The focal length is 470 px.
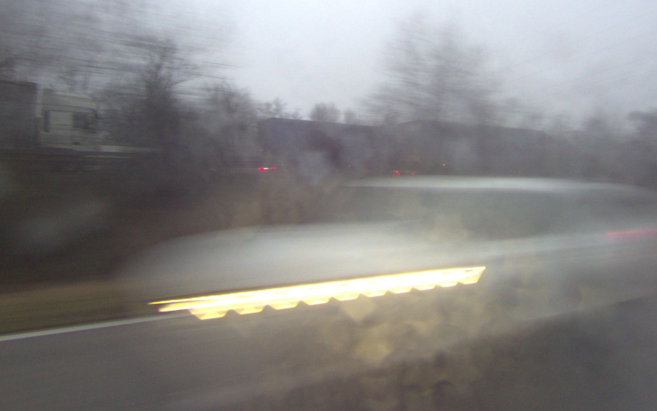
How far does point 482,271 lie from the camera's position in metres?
3.78

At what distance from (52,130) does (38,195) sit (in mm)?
1434

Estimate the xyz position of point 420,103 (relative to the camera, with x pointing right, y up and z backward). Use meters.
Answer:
(2.99, 3.20, -15.24)

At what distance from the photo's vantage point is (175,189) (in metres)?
9.69

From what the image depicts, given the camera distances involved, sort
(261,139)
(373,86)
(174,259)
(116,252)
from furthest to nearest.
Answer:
(373,86)
(261,139)
(174,259)
(116,252)

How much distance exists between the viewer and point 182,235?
374 inches

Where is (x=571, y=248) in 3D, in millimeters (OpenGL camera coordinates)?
(2065, -342, -4076)

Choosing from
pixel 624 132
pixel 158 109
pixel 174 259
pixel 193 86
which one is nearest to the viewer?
pixel 174 259

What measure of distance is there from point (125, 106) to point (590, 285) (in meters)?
8.64

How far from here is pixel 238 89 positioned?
525 inches

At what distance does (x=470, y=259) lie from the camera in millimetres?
3869

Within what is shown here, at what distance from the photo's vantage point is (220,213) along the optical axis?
9654 mm

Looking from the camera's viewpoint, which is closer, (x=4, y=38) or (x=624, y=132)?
(x=4, y=38)

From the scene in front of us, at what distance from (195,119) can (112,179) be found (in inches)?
119

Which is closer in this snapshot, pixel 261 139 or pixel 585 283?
pixel 585 283

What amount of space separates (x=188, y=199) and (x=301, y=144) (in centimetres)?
449

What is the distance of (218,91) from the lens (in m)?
13.1

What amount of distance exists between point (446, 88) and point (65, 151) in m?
11.2

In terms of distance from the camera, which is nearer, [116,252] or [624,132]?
[116,252]

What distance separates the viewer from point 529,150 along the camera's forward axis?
56.6 ft

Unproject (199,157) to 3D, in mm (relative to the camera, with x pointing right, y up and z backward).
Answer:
(-2960, 1053, -10685)

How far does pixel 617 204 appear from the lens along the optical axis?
14.7ft

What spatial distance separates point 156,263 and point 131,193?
2110 mm
